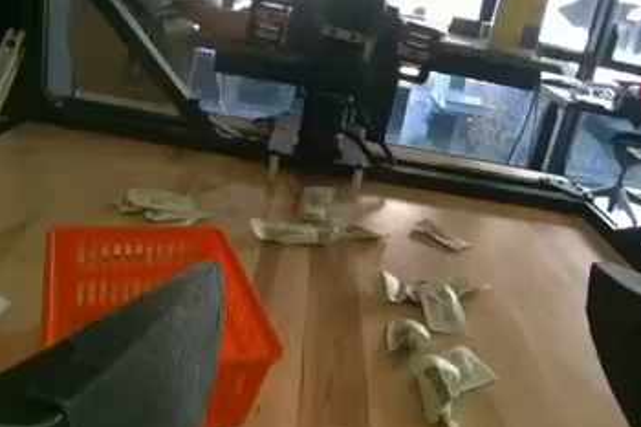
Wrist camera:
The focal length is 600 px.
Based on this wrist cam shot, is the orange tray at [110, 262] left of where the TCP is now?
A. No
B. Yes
B. Yes
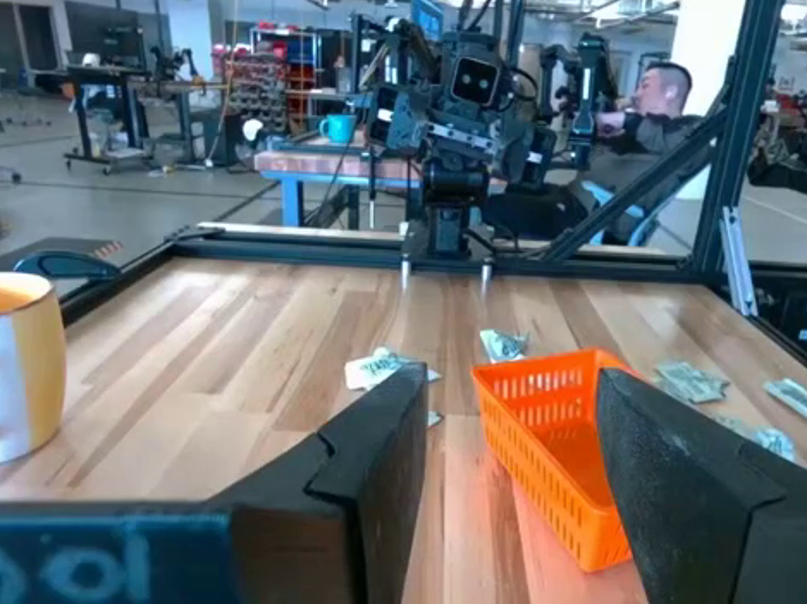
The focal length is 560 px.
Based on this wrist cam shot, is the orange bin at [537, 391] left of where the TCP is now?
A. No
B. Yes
A. No
